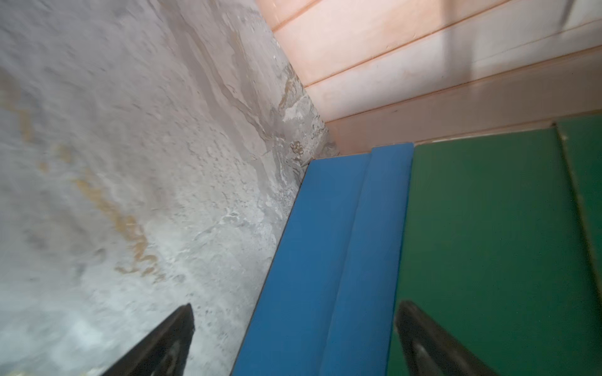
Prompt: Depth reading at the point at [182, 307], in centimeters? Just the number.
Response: 8.7

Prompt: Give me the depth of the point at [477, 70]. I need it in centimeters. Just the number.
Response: 21.1

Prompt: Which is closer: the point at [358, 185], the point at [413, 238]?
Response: point at [413, 238]

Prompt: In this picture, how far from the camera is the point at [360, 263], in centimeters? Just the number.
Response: 16.7

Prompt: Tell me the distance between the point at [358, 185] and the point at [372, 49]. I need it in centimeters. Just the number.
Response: 13.5

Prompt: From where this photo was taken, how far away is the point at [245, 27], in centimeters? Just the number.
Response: 19.5

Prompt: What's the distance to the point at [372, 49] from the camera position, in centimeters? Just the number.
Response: 22.0

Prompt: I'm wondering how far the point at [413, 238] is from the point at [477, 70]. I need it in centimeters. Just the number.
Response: 18.2

